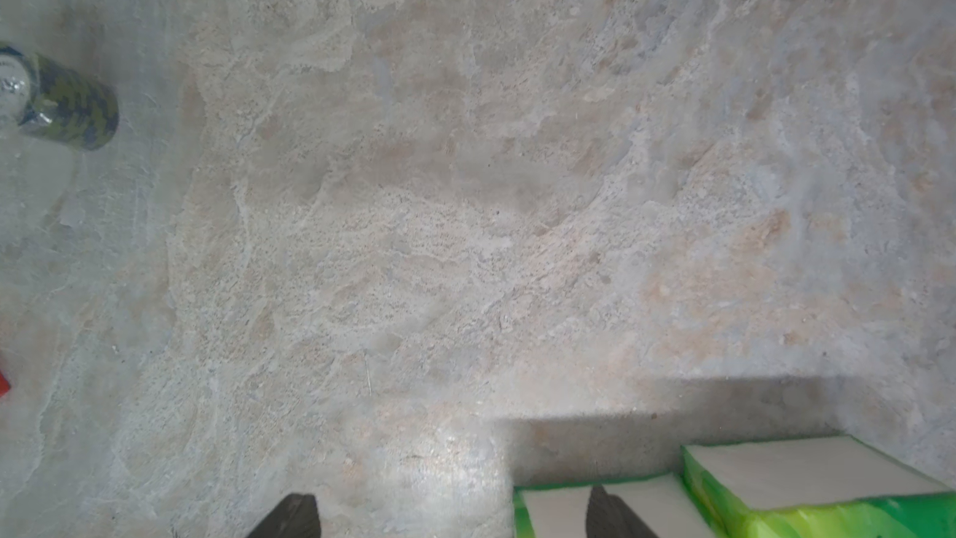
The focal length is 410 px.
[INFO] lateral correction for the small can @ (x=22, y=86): left
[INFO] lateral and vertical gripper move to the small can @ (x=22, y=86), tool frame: 20.6 centimeters to the left; 7.4 centimeters up
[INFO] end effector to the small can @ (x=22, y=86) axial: 15.0 centimeters
